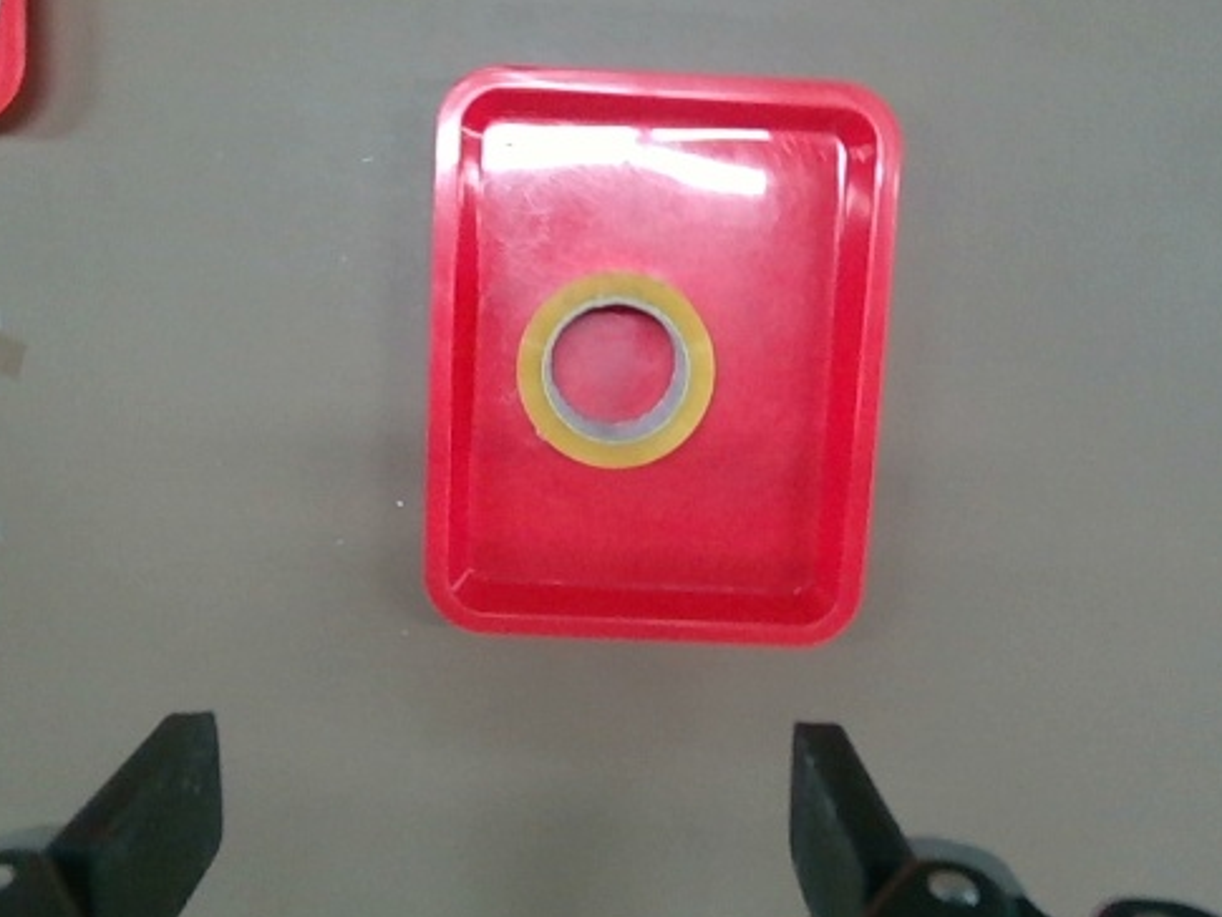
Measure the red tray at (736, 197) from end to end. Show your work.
True size ~ 32.5 cm
Endpoints: (647, 636), (670, 78)
Size in pixels = sqrt((670 - 647)**2 + (636 - 78)**2) = 558 px
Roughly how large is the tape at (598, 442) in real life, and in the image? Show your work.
True size ~ 11.6 cm
Endpoints: (517, 370), (714, 370)
Size in pixels = 714 - 517 = 197 px
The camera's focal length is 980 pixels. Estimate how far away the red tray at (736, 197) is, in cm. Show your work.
Distance = focal length * true size / size in pixels = 980 * 32.5 / 558 = 57.1 cm
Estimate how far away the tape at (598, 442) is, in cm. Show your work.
Distance = focal length * true size / size in pixels = 980 * 11.6 / 197 = 57.7 cm
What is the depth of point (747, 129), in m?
0.573
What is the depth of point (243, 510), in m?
0.606
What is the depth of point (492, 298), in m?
0.588
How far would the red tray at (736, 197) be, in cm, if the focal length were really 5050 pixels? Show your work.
Distance = focal length * true size / size in pixels = 5050 * 32.5 / 558 = 294.1 cm
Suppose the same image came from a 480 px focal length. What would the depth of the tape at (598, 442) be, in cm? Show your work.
Distance = focal length * true size / size in pixels = 480 * 11.6 / 197 = 28.3 cm
